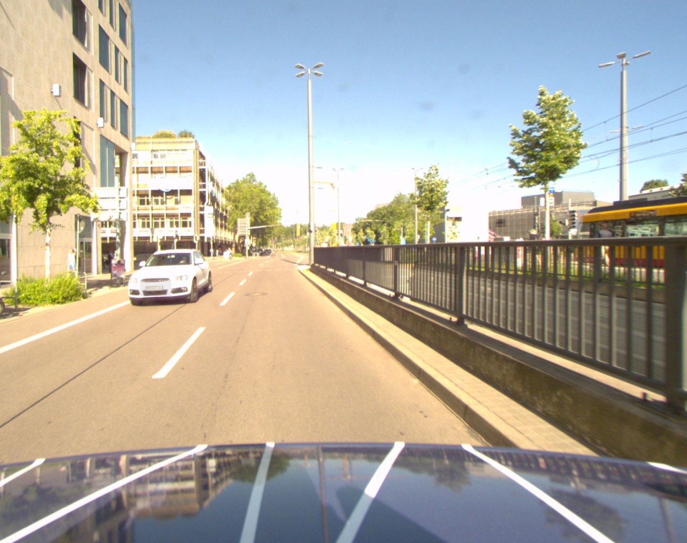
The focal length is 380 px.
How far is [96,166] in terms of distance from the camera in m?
21.0

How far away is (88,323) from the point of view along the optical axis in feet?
28.0

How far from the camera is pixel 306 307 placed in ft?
35.3

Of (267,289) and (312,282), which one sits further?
(312,282)

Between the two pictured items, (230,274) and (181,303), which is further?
(230,274)

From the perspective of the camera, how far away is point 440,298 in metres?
5.48

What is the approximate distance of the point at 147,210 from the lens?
200 feet

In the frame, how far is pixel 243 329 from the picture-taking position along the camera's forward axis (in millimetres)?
7759

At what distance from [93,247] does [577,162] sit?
23.8 meters

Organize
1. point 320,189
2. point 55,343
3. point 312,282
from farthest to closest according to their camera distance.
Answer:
point 320,189 → point 312,282 → point 55,343

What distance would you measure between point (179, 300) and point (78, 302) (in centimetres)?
452

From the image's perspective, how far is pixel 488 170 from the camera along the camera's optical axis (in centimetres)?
3017

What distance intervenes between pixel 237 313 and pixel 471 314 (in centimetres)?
647

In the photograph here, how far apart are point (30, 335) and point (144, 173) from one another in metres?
64.0

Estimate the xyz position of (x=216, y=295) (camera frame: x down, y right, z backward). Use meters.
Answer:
(0.89, -4.62, -13.14)

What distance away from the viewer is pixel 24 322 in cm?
862

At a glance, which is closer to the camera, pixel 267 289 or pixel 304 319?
pixel 304 319

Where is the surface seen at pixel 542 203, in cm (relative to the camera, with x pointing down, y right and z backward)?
(-264, 733, -1633)

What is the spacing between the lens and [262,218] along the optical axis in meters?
74.5

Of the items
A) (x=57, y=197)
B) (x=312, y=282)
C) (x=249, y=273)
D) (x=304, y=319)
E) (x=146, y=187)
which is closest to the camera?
(x=304, y=319)

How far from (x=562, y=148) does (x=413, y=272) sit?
1011 cm

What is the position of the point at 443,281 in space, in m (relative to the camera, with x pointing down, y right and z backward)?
(0.12, 1.24, -5.45)

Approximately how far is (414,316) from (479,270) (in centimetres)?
229
